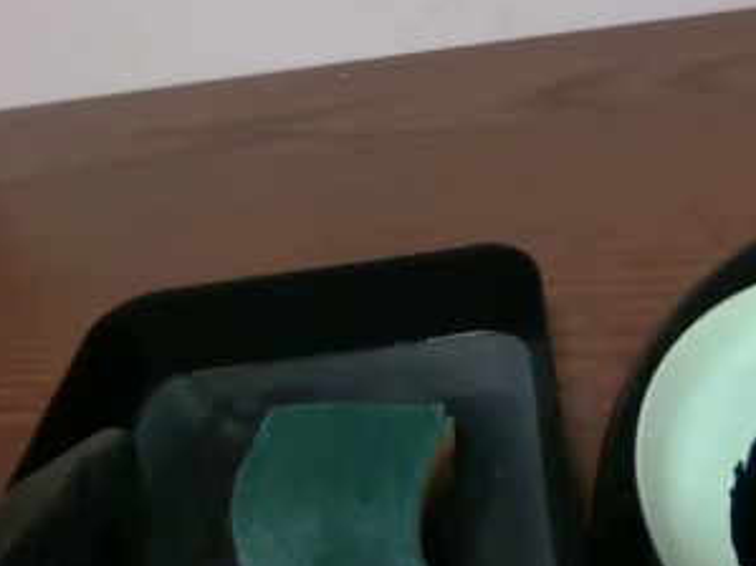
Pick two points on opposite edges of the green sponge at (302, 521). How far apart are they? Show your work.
Physical size ~ 6.0 cm
Edges: (231, 521), (418, 521)
Apparent size = 418 - 231 = 187 px
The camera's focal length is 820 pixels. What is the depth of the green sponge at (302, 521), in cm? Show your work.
Distance = focal length * physical size / apparent size = 820 * 6.0 / 187 = 26.3 cm
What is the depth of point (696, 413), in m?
0.276
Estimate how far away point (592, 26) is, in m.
0.593
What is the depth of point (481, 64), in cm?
58.1
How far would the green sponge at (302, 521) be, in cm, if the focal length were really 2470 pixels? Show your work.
Distance = focal length * physical size / apparent size = 2470 * 6.0 / 187 = 79.3 cm
